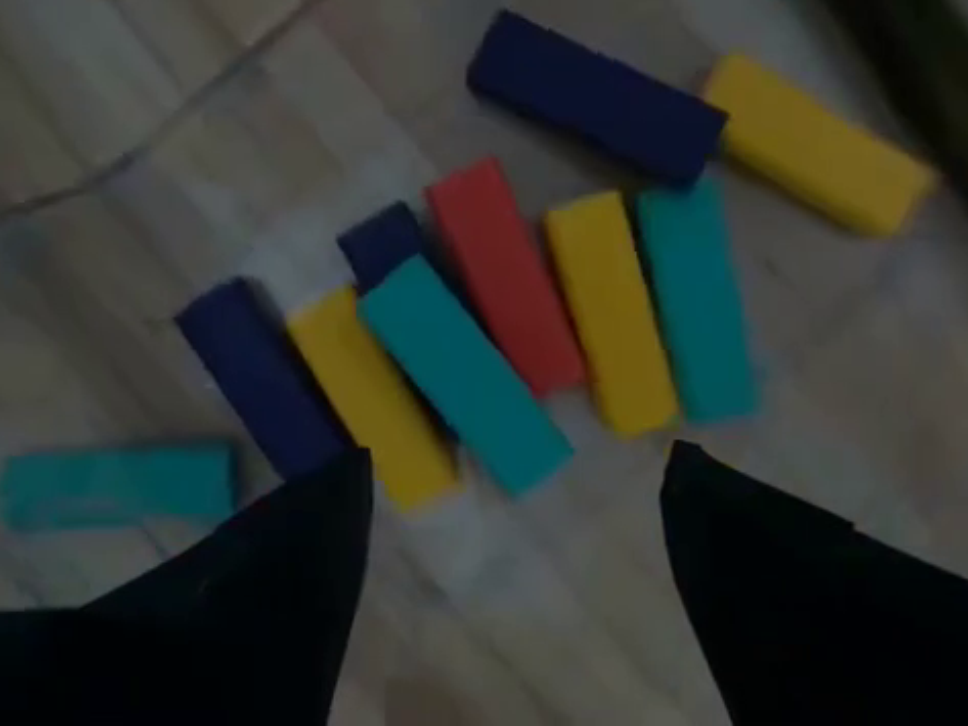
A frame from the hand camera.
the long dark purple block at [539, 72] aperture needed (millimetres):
22
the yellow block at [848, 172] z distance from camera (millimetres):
200
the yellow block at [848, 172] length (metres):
0.073
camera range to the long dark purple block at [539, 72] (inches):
7.6
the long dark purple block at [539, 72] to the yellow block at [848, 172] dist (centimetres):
9.9
